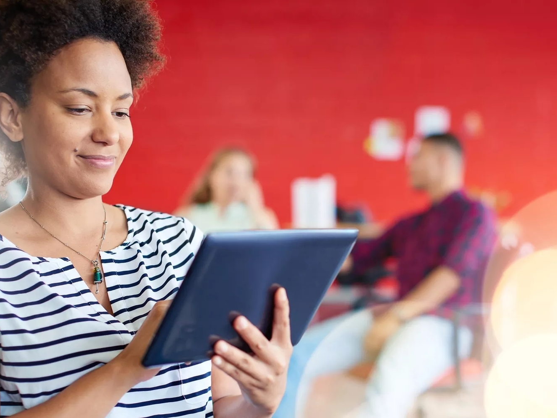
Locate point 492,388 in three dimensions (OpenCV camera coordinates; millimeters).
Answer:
(1093, 917, 3219)

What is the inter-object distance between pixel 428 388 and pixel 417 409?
0.20m

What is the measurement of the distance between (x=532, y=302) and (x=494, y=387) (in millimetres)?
1197

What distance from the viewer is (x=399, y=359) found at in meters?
2.57

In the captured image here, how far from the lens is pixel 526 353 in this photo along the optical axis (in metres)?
3.30

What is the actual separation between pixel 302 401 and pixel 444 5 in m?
3.56

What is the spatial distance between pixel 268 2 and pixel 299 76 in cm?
59

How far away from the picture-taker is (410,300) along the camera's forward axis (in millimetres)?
2775

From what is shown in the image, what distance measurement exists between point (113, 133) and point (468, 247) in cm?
217

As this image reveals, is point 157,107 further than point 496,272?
Yes

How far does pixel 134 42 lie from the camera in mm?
1123

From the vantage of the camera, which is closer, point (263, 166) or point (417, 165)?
point (417, 165)

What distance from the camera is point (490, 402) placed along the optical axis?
320cm

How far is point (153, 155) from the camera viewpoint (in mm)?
4840

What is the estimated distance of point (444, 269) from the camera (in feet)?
9.28

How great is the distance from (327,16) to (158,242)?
3.97 metres

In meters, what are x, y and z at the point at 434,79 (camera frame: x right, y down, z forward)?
(1.18, -0.98, 4.77)

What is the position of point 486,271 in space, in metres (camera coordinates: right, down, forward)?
(0.94, 0.28, 2.85)

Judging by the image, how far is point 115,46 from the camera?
1.03 m

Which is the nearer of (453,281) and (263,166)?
(453,281)

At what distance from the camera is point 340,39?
4.76 m
